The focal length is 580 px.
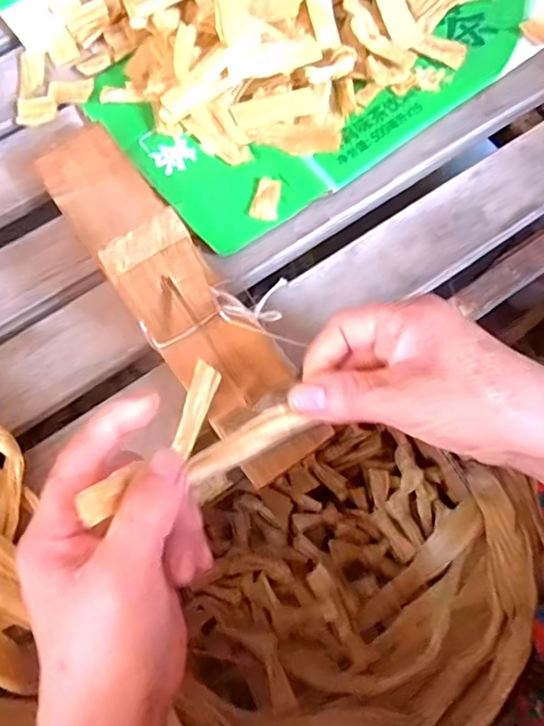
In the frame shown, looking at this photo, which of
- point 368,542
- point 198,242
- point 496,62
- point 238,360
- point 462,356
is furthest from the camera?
point 368,542

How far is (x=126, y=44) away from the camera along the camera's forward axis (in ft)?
1.485

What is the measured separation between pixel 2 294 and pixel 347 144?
0.269 metres

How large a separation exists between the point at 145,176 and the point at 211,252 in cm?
7.6

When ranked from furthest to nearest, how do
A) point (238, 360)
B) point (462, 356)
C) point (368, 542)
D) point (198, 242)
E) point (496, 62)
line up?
1. point (368, 542)
2. point (496, 62)
3. point (198, 242)
4. point (238, 360)
5. point (462, 356)

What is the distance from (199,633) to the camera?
457mm

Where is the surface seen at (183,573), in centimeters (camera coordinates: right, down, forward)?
(-4.0, 9.4, 26.0)

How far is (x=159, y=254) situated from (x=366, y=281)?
17.5 cm

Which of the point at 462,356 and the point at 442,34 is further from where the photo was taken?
the point at 442,34

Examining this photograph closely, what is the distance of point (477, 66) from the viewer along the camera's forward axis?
0.450 m

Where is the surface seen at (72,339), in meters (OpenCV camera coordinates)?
(-0.134, -0.016, 0.391)

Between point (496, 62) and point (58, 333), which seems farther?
point (496, 62)

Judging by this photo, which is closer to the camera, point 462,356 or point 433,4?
point 462,356

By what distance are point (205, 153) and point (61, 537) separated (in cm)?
29.3

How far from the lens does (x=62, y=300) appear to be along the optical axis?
39.9cm

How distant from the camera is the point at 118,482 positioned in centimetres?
24.0

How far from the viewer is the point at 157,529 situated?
231mm

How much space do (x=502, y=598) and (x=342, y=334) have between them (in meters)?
0.273

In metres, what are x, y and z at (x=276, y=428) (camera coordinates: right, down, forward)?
(0.002, 0.031, 0.277)

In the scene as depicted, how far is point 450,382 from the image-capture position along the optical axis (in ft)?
0.829

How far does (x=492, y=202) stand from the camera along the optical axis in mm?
427

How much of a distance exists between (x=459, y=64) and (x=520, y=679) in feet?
1.509

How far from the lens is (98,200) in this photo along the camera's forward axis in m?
0.393
